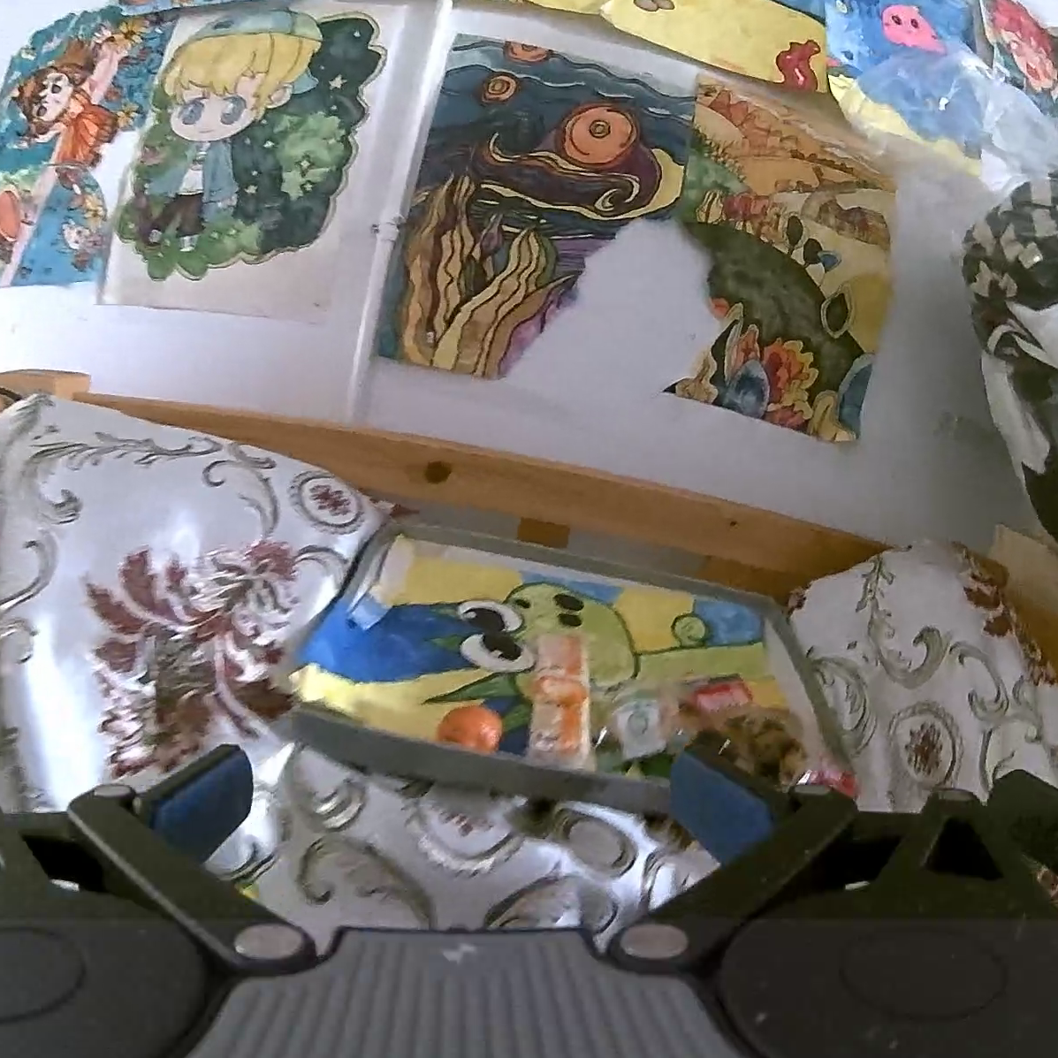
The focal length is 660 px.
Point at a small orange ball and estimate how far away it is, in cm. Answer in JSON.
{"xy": [471, 726], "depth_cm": 36.1}
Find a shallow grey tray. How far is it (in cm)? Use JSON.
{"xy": [368, 750], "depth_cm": 34.8}
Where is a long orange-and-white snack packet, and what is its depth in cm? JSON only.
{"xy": [557, 700], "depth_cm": 38.9}
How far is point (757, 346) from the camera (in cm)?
59.4
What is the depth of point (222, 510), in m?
0.43
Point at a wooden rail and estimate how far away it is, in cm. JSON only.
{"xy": [545, 501], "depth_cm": 58.7}
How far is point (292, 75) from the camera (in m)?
0.50
